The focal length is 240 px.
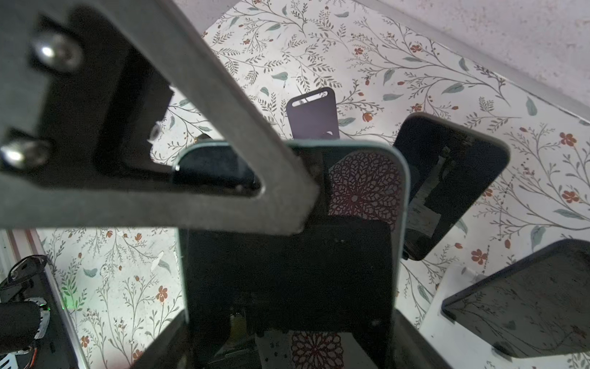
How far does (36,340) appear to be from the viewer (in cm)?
34.7

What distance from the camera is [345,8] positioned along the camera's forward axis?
0.47 m

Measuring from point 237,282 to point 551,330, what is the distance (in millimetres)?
245

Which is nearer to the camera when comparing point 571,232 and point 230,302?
point 230,302

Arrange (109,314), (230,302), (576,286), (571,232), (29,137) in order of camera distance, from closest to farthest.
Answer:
1. (29,137)
2. (230,302)
3. (576,286)
4. (571,232)
5. (109,314)

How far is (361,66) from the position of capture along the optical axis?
0.42 metres

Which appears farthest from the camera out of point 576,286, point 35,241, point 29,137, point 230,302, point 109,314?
point 35,241

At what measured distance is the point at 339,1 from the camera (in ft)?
1.56

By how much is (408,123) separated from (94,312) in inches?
18.89

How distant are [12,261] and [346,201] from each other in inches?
24.26

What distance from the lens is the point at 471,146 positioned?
168 mm

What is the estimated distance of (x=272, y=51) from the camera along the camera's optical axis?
46.5cm

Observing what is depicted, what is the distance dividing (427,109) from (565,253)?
276 millimetres

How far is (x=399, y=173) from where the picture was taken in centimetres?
7.4

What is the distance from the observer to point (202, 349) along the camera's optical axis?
0.254 feet

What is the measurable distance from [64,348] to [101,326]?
0.174ft

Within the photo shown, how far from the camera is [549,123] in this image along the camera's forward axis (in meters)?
0.34

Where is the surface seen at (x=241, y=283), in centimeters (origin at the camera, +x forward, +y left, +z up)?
(7.7, 1.7, -3.0)

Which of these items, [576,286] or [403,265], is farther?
[403,265]

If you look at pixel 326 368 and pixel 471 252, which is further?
pixel 471 252

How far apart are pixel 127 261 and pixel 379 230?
16.85 inches

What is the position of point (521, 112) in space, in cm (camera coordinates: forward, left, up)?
(34.8, -31.9, 9.6)

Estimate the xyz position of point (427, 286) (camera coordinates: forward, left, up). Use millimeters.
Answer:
(298, -161, -116)
